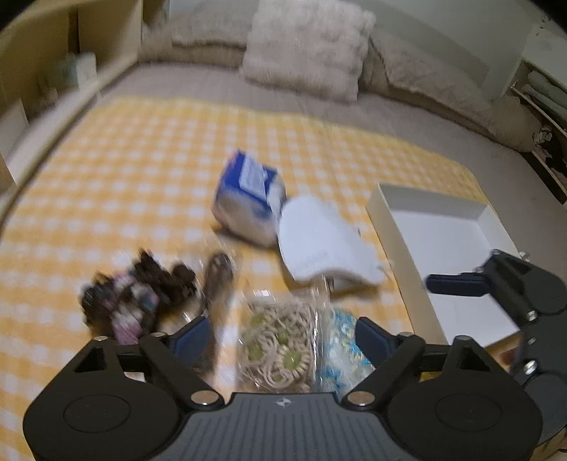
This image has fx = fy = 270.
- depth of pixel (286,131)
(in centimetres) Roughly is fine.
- approx. 49cm
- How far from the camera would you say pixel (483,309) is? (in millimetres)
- approx. 338mm
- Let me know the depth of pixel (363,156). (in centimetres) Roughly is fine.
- approx. 51cm
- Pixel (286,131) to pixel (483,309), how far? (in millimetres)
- approx. 496mm
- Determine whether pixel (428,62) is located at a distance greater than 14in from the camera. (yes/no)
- yes
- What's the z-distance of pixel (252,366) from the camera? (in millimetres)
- approx. 195mm
